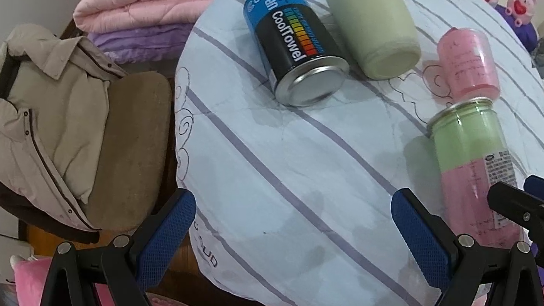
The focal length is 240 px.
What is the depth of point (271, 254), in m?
0.157
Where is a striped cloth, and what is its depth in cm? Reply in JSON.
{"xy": [293, 229], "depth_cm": 16.3}
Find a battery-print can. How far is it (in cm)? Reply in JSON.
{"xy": [306, 67], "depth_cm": 16.2}
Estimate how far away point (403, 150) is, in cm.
18.8
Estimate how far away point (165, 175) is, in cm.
49.6
